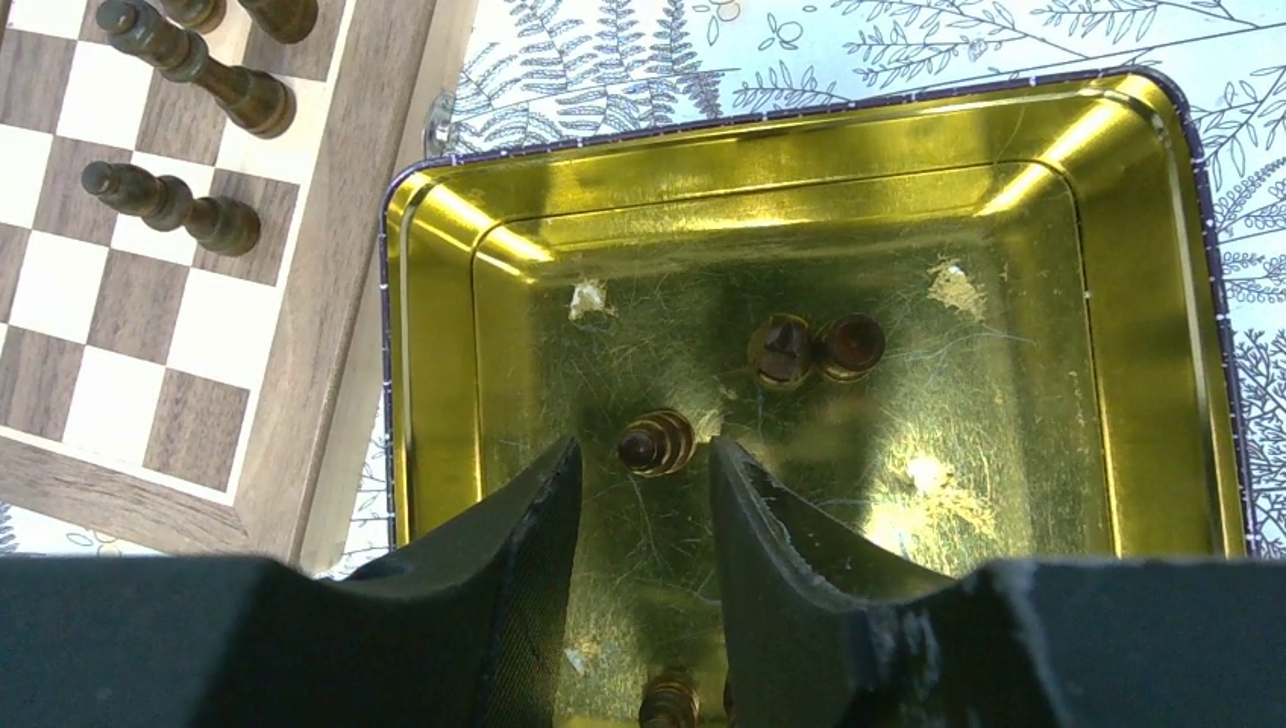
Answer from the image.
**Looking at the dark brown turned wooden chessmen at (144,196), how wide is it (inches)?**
Approximately 0.5 inches.

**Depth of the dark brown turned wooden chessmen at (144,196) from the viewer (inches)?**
Approximately 6.2 inches.

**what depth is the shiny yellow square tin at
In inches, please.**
Approximately 6.9 inches.

